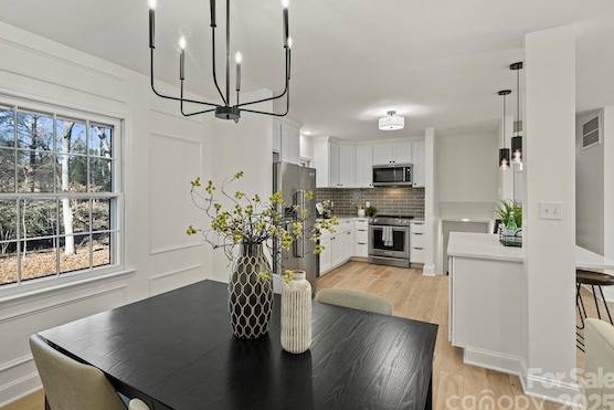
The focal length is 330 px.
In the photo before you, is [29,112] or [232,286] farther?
[29,112]

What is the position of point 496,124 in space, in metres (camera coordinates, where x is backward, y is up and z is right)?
(-4.94, 1.19, 2.76)

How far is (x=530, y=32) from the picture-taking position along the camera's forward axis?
2.21m

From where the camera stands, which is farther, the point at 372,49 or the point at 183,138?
the point at 183,138

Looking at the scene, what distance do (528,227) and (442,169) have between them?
403 cm

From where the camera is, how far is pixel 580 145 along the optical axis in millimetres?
4865

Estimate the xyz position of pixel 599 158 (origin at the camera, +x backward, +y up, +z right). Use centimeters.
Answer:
(-432, 59, 365)

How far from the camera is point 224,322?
5.05 ft

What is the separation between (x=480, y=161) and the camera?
578cm

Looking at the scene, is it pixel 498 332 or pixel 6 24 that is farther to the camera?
pixel 498 332

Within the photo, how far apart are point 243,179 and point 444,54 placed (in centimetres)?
210

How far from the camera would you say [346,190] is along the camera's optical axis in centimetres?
702

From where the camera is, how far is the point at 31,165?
2123 millimetres

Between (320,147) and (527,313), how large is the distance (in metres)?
4.38

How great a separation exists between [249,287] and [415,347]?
703mm

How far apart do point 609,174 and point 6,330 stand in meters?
6.09

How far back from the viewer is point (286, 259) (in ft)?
12.2

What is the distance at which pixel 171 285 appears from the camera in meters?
3.15

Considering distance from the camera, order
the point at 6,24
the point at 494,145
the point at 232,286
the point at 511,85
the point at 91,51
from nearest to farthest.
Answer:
the point at 232,286
the point at 6,24
the point at 91,51
the point at 511,85
the point at 494,145

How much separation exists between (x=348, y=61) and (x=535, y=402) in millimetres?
2696

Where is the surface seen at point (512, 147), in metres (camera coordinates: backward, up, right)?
(-3.16, 0.54, 1.91)

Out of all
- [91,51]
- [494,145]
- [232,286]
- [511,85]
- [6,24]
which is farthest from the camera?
[494,145]

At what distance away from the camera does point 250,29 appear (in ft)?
6.81
